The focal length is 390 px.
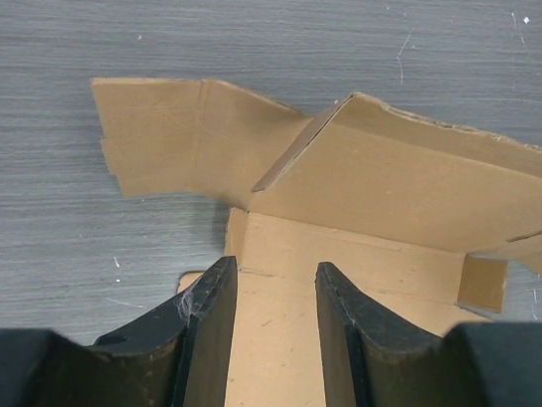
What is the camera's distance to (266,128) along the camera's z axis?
0.766 feet

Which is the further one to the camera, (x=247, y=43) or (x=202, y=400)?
(x=247, y=43)

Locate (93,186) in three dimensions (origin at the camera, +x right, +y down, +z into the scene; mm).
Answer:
(-165, -16, 364)

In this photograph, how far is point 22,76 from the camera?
1.157 feet

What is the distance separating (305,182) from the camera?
0.298 metres

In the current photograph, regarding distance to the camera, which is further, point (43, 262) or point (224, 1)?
point (224, 1)

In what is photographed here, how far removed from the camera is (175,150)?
27.6 centimetres

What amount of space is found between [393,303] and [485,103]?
25.3 centimetres

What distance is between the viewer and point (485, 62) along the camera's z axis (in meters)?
0.447

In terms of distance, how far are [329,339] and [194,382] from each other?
0.133 feet

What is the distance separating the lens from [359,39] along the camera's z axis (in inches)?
16.40

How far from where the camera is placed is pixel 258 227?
393mm

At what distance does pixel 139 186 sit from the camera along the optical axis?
337mm

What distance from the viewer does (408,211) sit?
331mm

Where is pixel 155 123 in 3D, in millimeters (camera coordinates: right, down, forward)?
(-69, -47, 234)

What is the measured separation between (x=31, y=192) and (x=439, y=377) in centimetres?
39.2

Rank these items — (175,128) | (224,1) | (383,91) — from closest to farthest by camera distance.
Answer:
(175,128), (224,1), (383,91)

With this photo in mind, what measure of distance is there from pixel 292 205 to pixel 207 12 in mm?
208

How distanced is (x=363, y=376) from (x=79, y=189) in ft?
1.173

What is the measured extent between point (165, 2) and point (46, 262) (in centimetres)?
26.8

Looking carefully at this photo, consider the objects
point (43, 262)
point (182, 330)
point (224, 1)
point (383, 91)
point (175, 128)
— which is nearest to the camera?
point (182, 330)

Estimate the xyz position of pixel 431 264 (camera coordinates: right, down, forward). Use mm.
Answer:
(180, 68, 431)
